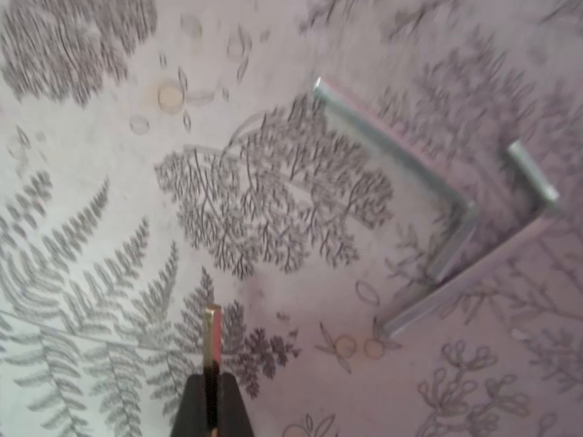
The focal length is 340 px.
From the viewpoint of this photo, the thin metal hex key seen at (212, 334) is 4.2 inches away.
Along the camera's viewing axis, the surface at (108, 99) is 4.0 inches out.
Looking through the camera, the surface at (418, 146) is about 4.6 inches away.
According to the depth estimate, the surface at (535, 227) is 4.7 inches from the camera.
